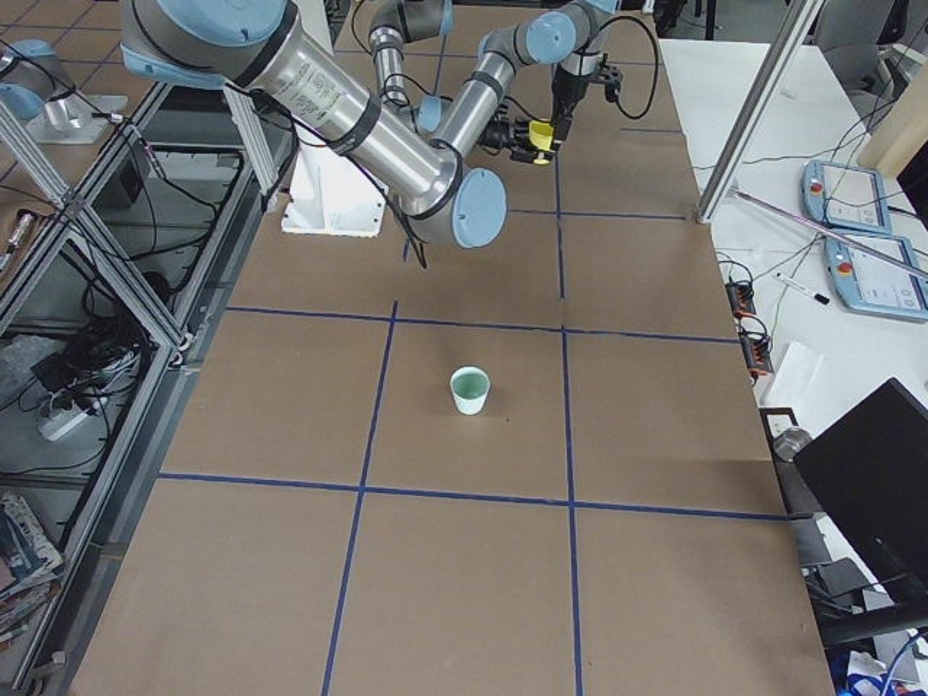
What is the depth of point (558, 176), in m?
1.558
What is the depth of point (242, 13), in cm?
54.5
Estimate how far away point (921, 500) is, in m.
0.757
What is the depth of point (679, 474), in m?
1.039
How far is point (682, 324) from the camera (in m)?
1.249
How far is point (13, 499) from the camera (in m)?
1.653
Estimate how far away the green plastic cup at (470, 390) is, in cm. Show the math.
True size ≈ 10.2 cm
Edges: (470, 366), (470, 415)
Apparent size = 415 - 366 = 49 px
Focal length ≈ 540 px
Distance from the camera = focal length · true size / apparent size = 540 · 10.2 / 49 = 112.4 cm
